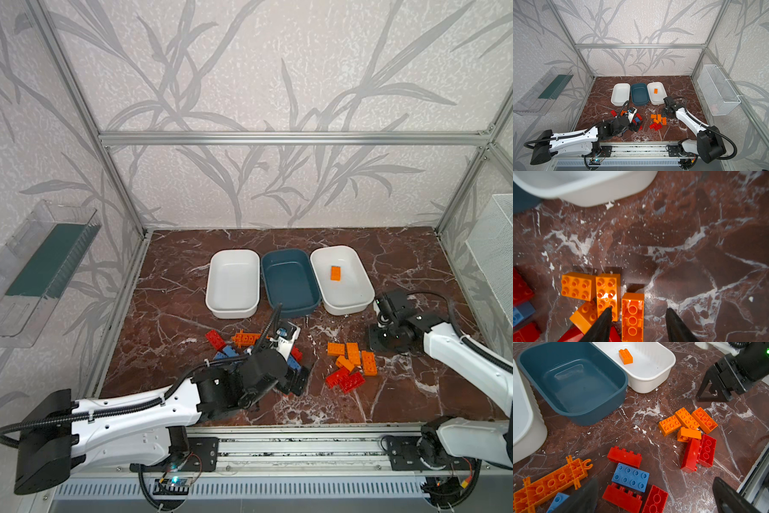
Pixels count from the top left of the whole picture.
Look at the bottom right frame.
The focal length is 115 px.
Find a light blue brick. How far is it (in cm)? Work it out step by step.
Pixel: (630, 478)
Edges: (614, 471), (647, 483)
Size in the image = sqrt((647 - 614)**2 + (483 - 471)**2) = 35 px
True size ~ 6.4 cm
Depth = focal length * true size / size in the image = 115 * 6.4 / 35 = 21.0 cm
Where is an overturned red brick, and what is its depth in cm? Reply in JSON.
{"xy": [653, 503], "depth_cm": 20.1}
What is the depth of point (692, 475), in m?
0.25
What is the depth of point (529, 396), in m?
0.22
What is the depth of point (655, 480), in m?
0.24
